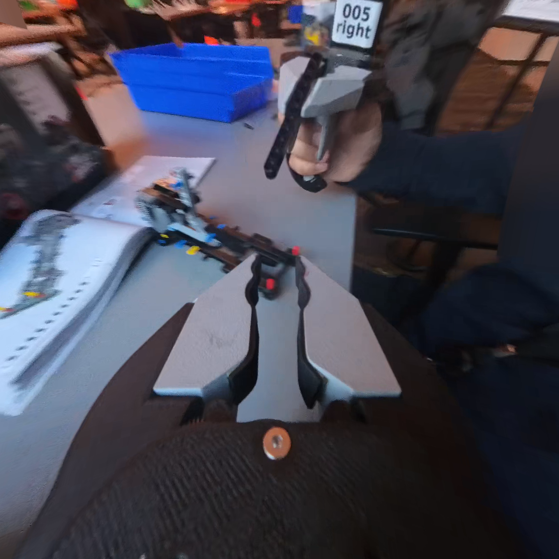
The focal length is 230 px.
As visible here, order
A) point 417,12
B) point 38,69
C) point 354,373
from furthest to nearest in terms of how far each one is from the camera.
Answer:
point 417,12, point 38,69, point 354,373

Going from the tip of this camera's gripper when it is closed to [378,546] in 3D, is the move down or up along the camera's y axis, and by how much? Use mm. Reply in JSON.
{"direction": "down", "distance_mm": 58}

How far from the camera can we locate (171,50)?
61.9 centimetres

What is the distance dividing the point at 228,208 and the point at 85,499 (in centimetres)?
30.5

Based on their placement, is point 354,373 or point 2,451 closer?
point 354,373

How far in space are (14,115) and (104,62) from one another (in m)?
5.087

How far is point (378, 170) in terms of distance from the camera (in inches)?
11.38

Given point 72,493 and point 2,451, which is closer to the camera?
point 72,493

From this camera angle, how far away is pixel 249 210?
31.0 centimetres

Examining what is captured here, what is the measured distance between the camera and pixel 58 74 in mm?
291

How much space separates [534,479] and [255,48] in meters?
0.837

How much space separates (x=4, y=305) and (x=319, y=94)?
314mm

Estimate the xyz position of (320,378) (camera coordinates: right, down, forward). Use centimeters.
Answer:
(1.2, 2.9, 6.8)

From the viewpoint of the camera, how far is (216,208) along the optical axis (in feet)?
1.036

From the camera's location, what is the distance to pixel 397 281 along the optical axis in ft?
1.409

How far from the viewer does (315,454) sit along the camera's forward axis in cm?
4.8

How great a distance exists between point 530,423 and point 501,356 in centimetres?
4.9

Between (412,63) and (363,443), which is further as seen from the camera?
(412,63)

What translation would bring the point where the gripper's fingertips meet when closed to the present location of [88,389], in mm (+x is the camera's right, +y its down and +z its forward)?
(-141, 96, 21)

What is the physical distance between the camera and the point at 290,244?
0.269m

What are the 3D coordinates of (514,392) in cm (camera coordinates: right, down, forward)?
(18.4, 8.9, 18.3)

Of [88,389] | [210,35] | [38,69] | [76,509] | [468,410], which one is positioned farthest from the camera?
[210,35]

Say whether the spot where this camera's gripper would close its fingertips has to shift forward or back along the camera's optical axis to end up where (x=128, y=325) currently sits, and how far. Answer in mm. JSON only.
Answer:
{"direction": "forward", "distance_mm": 54}

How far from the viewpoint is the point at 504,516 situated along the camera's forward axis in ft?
0.559

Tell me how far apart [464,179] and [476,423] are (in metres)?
0.287

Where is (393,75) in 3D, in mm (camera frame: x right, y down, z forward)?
(430, -771, 886)

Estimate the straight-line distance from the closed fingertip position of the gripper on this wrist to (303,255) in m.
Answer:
0.110
